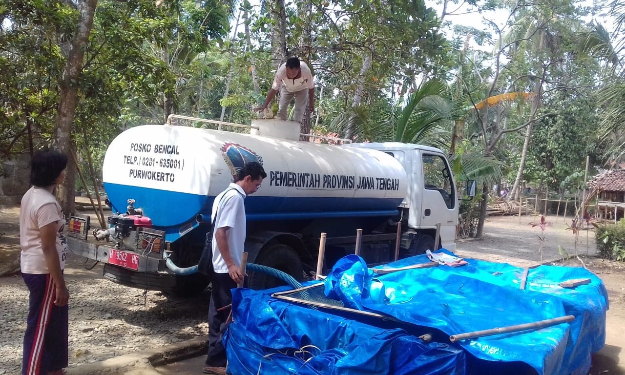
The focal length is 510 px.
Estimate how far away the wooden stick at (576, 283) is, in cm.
506.2
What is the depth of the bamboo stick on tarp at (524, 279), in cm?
504.5
